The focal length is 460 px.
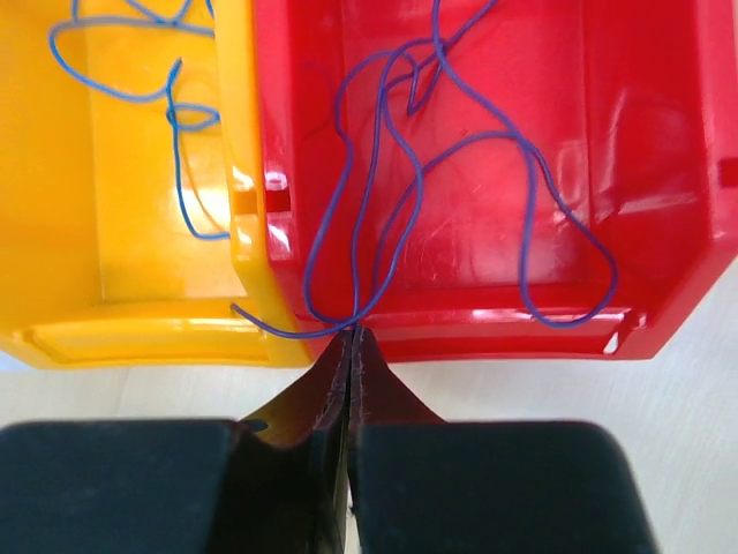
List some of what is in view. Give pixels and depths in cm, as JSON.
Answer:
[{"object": "yellow bin", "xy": [128, 172], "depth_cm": 21.1}]

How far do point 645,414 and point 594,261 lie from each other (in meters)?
0.068

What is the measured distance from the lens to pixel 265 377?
213 mm

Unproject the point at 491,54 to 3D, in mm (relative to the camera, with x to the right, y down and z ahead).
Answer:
(49, -92, 185)

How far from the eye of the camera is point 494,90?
0.185 meters

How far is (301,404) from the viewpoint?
8.5cm

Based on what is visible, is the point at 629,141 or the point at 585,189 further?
the point at 585,189

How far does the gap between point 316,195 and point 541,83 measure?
0.108 meters

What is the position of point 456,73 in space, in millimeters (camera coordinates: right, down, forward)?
(35, -85, 187)

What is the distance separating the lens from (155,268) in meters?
0.213

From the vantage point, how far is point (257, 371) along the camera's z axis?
0.699 ft

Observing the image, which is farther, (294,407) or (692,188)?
(692,188)

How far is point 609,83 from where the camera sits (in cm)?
16.2

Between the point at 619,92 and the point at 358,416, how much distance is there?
0.145 meters

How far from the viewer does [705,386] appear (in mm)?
182

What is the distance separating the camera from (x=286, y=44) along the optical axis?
0.398 feet

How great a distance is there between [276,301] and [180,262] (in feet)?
0.314

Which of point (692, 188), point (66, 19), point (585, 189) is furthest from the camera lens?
point (66, 19)
